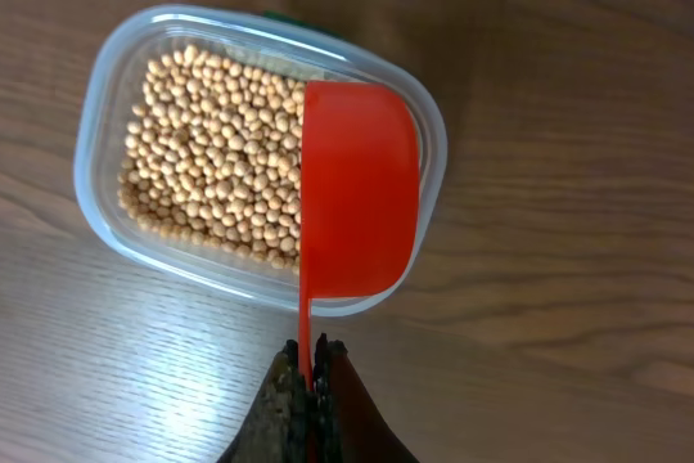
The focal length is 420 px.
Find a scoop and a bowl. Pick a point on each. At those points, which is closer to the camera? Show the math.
Scoop: pixel (360, 147), depth ≈ 10.2 cm
Bowl: pixel (292, 50), depth ≈ 18.0 cm
Comparison: 10.2 < 18.0
Closer: scoop
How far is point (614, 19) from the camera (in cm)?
22.9
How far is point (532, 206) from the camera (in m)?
0.25
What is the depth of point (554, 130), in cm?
24.0
